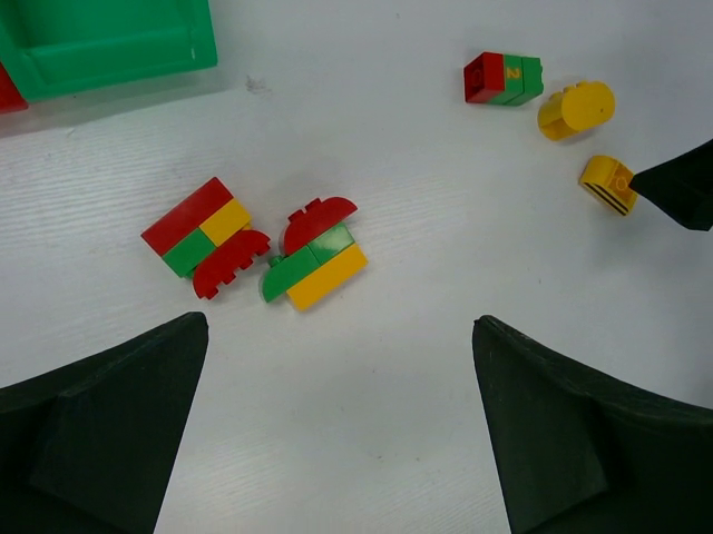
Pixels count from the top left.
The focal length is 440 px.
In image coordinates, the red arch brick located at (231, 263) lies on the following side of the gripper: left.
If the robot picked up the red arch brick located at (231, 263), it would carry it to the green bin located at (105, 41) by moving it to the left in the frame.
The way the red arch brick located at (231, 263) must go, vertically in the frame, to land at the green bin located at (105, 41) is up.
